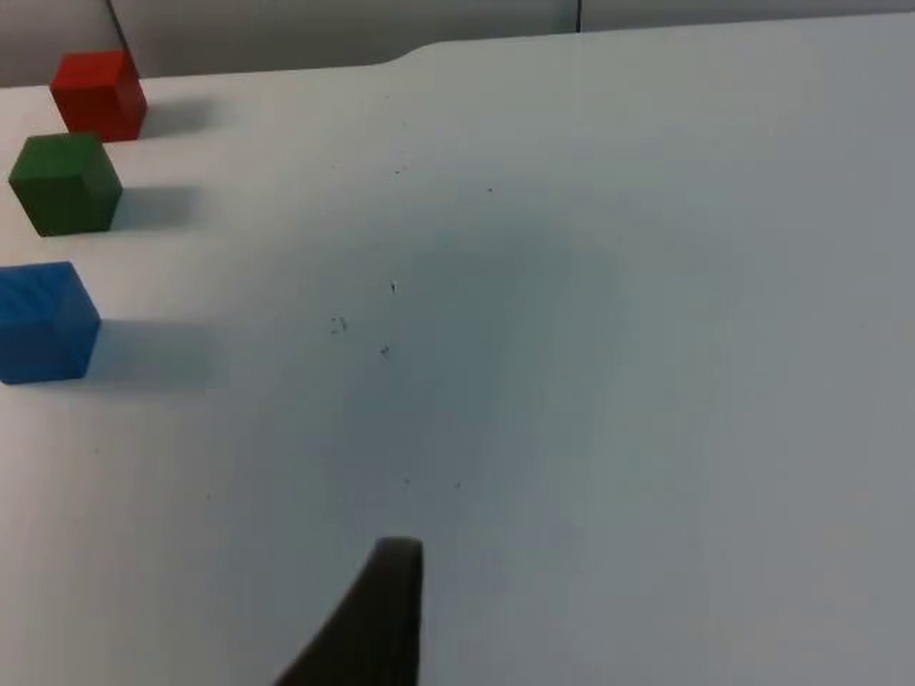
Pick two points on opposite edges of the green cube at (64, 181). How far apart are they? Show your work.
True size ≈ 6.7 cm
Edge pixels: (60, 135), (70, 233)
Apparent size = √((70 − 60)² + (233 − 135)²) = 99 px
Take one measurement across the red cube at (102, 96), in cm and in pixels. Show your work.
True size ≈ 6.6 cm
Edge pixels: (55, 100), (144, 94)
Apparent size = √((144 − 55)² + (100 − 94)²) = 89 px
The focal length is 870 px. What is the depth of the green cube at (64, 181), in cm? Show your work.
Depth = focal length × true size ÷ apparent size = 870 × 6.7 ÷ 99 = 58.9 cm
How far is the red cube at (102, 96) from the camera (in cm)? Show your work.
Depth = focal length × true size ÷ apparent size = 870 × 6.6 ÷ 89 = 64.5 cm
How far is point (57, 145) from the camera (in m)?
0.600
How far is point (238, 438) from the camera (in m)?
0.486
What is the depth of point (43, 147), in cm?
59.8
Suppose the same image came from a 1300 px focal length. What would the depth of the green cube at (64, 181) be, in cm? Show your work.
Depth = focal length × true size ÷ apparent size = 1300 × 6.7 ÷ 99 = 88.0 cm
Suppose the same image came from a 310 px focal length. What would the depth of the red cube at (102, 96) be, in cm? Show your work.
Depth = focal length × true size ÷ apparent size = 310 × 6.6 ÷ 89 = 23.0 cm
